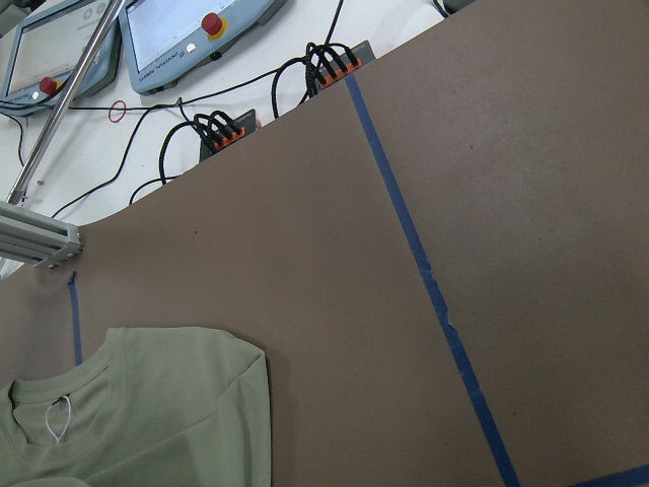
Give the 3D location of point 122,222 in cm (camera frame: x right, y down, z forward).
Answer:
(-24.2, -2.3, 55.7)

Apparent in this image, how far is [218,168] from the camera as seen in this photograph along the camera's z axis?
51.8 centimetres

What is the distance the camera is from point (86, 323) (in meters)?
0.539

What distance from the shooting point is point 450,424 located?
1.149 ft

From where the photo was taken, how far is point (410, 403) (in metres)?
0.366

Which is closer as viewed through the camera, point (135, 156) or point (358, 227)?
point (358, 227)

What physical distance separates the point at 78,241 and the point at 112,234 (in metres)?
0.039

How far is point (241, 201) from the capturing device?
1.615ft

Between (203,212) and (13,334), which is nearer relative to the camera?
(203,212)

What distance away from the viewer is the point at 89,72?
2.623 feet

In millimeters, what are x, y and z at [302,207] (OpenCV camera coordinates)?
(-23, -34, 458)

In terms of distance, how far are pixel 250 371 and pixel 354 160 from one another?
0.216 meters

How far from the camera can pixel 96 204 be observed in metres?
0.747

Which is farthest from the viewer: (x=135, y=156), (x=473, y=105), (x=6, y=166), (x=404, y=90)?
(x=6, y=166)

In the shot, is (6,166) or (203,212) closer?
(203,212)

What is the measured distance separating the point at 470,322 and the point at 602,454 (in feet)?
0.391

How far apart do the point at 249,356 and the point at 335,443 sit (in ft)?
0.347

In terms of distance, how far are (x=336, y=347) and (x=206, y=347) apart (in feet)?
0.445

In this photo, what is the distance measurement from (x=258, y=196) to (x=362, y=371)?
0.208m

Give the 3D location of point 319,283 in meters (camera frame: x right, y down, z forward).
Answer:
(-0.005, 0.038, 0.428)

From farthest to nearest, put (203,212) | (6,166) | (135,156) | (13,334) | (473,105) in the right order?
(6,166) → (135,156) → (13,334) → (203,212) → (473,105)

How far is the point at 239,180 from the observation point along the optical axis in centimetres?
50.1

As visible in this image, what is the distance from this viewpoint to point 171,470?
1.431 feet
